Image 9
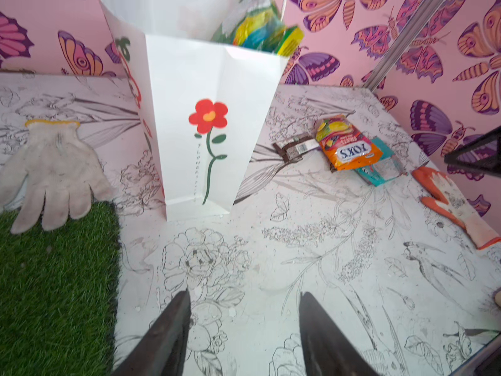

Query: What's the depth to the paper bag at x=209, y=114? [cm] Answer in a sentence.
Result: The paper bag at x=209, y=114 appears at a camera distance of 20.8 centimeters.
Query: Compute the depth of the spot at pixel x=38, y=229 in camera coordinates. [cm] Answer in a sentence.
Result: The depth of the spot at pixel x=38, y=229 is 28.5 centimeters.
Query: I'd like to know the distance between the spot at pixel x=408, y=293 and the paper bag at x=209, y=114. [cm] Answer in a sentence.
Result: The Euclidean distance from the spot at pixel x=408, y=293 to the paper bag at x=209, y=114 measures 46.4 centimeters.
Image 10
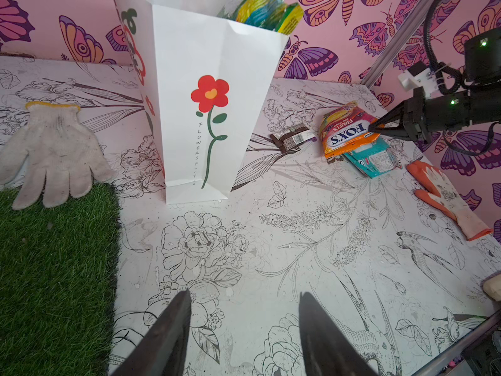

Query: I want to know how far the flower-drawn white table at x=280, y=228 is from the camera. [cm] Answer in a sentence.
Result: Relative to the camera, the flower-drawn white table at x=280, y=228 sits at a depth of 39.7 centimeters.
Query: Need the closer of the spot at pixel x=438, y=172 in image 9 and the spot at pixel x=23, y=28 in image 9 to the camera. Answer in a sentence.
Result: For the spot at pixel x=438, y=172 in image 9 versus the spot at pixel x=23, y=28 in image 9, closer to the camera is the spot at pixel x=23, y=28 in image 9.
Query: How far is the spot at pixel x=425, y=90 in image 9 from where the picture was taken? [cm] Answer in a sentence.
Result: The distance from the camera to the spot at pixel x=425, y=90 in image 9 comes out to 71.2 centimeters.
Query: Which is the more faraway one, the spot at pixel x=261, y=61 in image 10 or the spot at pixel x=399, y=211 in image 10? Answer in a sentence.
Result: Looking at the spot at pixel x=261, y=61 in image 10 and the spot at pixel x=399, y=211 in image 10, the one further back is the spot at pixel x=399, y=211 in image 10.
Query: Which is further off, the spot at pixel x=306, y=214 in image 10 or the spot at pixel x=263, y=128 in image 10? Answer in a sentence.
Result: From the camera's viewpoint, the farther of the spot at pixel x=306, y=214 in image 10 and the spot at pixel x=263, y=128 in image 10 is the spot at pixel x=263, y=128 in image 10.
